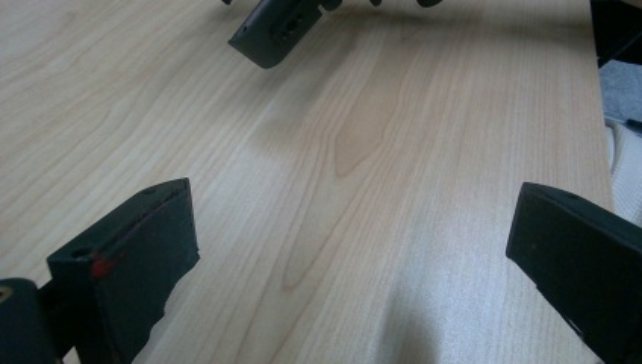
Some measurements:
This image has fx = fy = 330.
distance from camera to the spot at pixel x=276, y=311?
=> Depth: 4.8 inches.
Along the viewing direction, how far away is the spot at pixel x=277, y=345?
=> Around 4.6 inches.
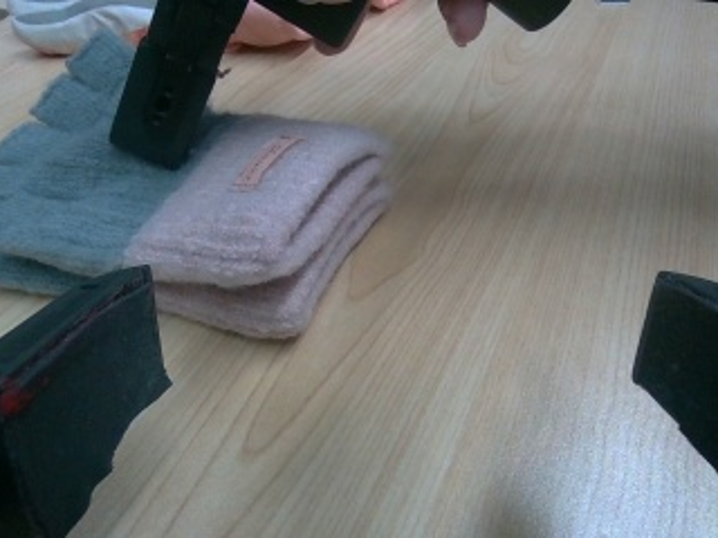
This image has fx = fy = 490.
distance from camera to the spot at pixel x=328, y=249?
=> Depth: 6.3 inches.
Along the viewing direction, how far away is the spot at pixel x=707, y=182?
=> Around 8.1 inches.
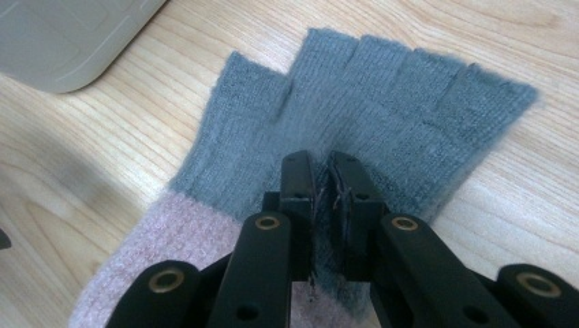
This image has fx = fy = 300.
distance from camera to the spot at pixel x=560, y=200?
=> Depth: 4.9 inches.
Along the viewing direction, how far away is the spot at pixel x=251, y=185?
=> Around 4.3 inches.
